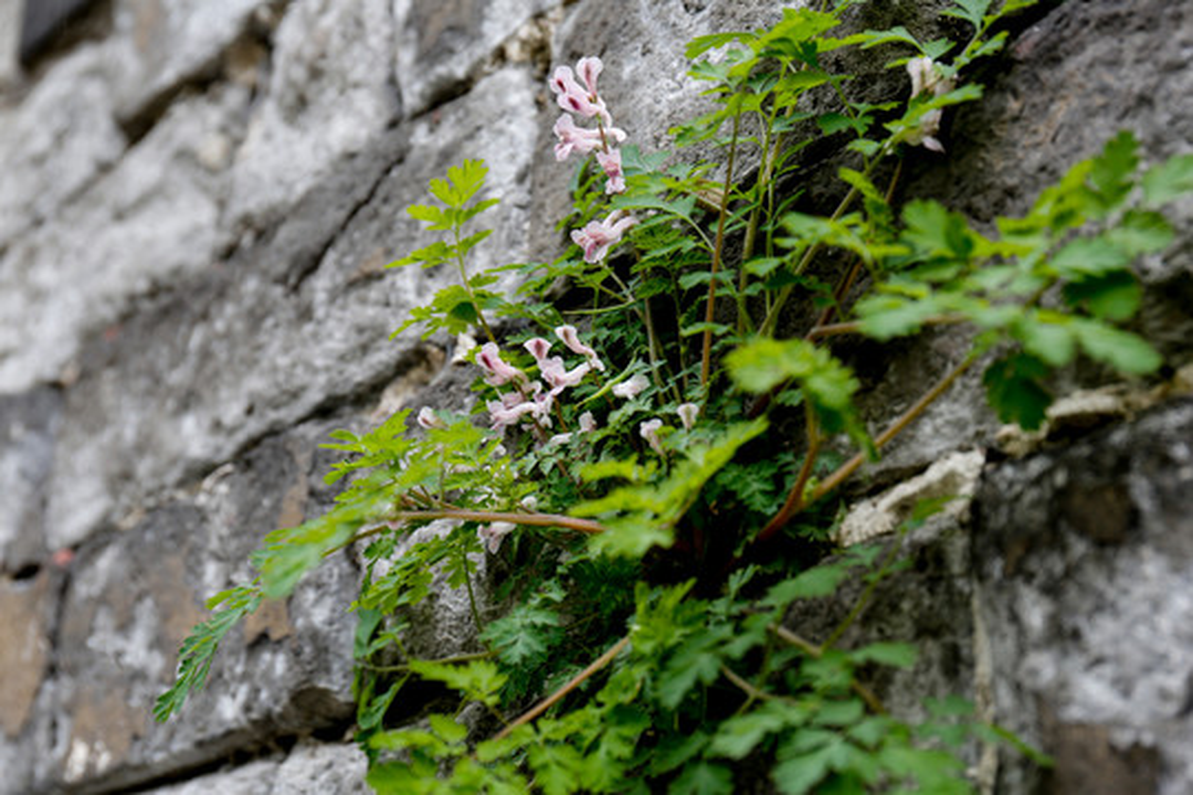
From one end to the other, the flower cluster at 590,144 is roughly 0.06 metres.
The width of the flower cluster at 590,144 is 0.02 metres.
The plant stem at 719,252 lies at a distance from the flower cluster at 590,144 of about 0.05 metres.
